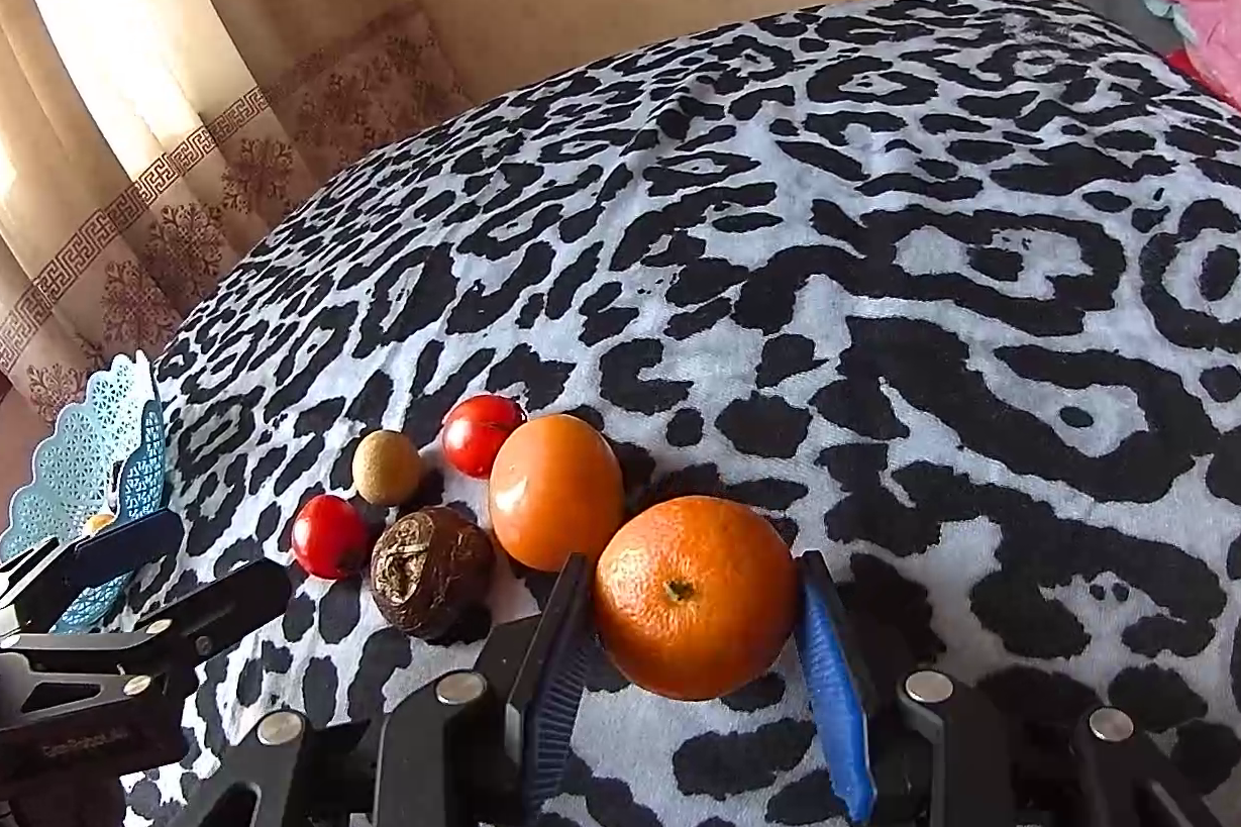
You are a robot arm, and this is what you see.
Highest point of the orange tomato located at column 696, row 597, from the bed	2 inches
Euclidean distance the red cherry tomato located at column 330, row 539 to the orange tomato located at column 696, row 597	6 inches
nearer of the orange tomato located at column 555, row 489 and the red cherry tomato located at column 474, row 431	the orange tomato
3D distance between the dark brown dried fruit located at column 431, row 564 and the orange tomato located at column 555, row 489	2 inches
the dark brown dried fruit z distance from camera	6 inches
